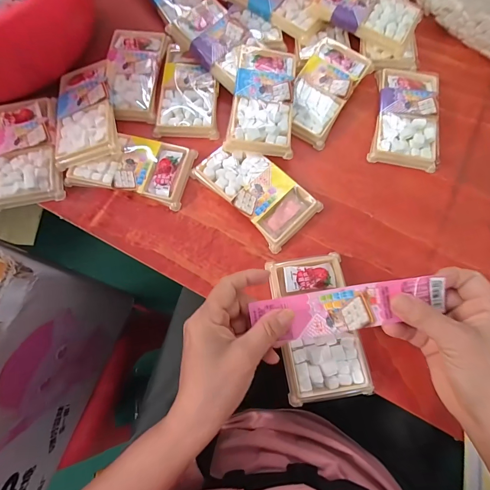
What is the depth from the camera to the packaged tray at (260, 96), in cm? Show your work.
Edges: (274, 50), (258, 153)
Real size across the view ≈ 12.6 cm
Size in the image = √((274 − 258)² + (153 − 50)²) = 104 px
Focal length ≈ 310 px
Depth = focal length × real size / size in the image = 310 × 12.6 / 104 = 37.6 cm
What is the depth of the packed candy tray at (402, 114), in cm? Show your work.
Edges: (402, 69), (402, 167)
Real size across the view ≈ 12.0 cm
Size in the image = 167 − 69 = 98 px
Depth = focal length × real size / size in the image = 310 × 12.0 / 98 = 38.0 cm
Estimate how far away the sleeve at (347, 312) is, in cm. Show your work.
Edges: (250, 324), (445, 294)
Real size across the view ≈ 17.2 cm
Size in the image = √((445 − 250)² + (324 − 294)²) = 197 px
Depth = focal length × real size / size in the image = 310 × 17.2 / 197 = 27.1 cm
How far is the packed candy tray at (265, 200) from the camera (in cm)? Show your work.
Edges: (215, 150), (299, 230)
Real size across the view ≈ 13.2 cm
Size in the image = √((299 − 215)² + (230 − 150)²) = 116 px
Depth = focal length × real size / size in the image = 310 × 13.2 / 116 = 35.3 cm
